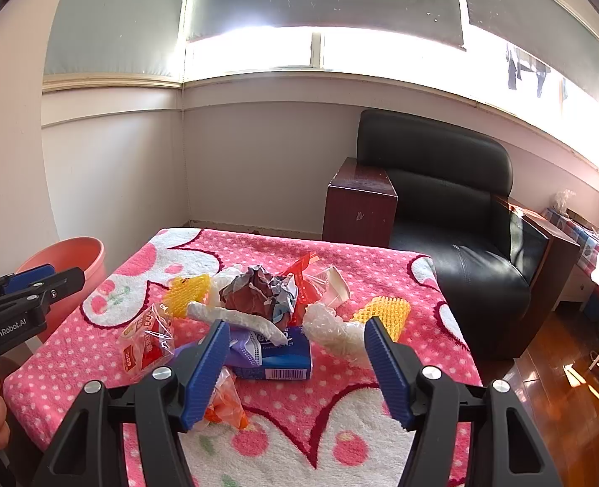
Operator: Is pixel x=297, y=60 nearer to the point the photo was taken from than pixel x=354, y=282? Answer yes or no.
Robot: No
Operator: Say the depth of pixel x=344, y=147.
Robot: 49.4 in
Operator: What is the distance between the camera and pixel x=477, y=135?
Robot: 38.0 in
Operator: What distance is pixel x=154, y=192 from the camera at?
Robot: 48.7 in
